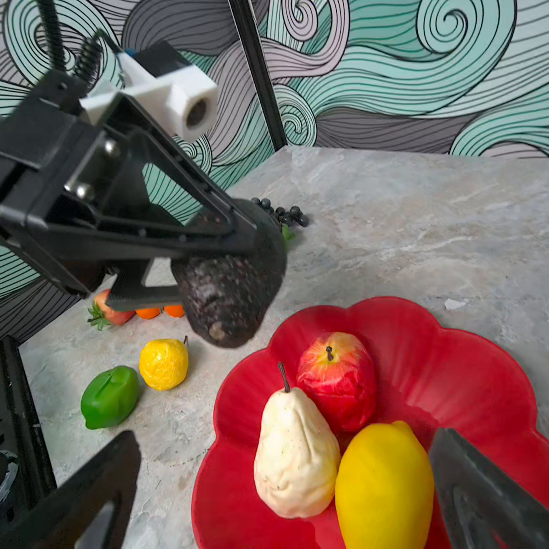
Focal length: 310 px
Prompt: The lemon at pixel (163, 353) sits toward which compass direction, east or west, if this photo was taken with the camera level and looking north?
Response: West

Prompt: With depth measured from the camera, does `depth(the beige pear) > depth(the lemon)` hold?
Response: No

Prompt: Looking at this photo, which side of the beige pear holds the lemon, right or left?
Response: Left

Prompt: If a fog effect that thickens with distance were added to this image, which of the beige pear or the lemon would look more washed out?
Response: The lemon

